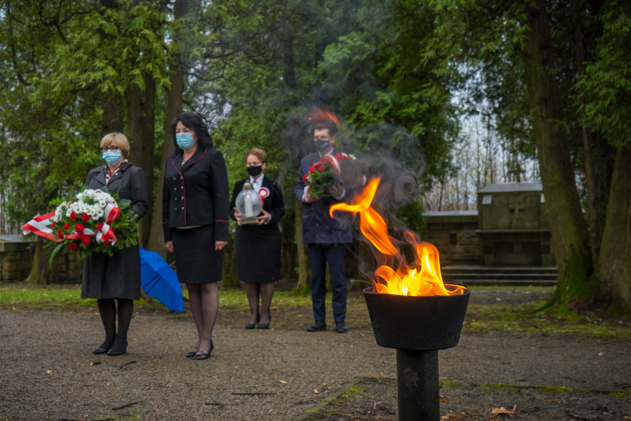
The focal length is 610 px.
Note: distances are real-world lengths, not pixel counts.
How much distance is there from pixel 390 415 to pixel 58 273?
15296 millimetres

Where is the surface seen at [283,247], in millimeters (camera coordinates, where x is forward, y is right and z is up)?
(17796, -938, -1073)

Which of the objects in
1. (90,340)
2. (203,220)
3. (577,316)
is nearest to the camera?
(203,220)

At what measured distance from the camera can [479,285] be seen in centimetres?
1429

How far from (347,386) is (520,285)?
10.8 m

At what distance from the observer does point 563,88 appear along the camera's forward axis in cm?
885

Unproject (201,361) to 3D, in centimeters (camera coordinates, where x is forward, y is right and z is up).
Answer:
(505, -95, -126)

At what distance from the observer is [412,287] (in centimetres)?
261

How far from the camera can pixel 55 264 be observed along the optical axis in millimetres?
16683

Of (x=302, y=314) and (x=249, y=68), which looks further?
(x=249, y=68)

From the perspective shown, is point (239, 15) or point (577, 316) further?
point (239, 15)

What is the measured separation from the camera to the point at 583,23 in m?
8.60

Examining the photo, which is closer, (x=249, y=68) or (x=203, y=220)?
(x=203, y=220)

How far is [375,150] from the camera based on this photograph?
1144 centimetres

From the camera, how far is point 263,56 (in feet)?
37.9

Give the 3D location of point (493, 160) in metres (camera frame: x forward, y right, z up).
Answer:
(29.23, 8.46, 2.37)

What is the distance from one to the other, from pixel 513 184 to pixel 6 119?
12.6m

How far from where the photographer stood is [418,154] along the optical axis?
12239 mm

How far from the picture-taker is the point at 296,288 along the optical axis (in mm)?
13591

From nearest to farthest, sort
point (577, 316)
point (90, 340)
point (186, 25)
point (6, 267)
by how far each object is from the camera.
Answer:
point (90, 340)
point (577, 316)
point (186, 25)
point (6, 267)

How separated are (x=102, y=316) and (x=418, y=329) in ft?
12.1

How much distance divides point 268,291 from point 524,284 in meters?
8.74

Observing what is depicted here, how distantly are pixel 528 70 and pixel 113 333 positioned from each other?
619cm
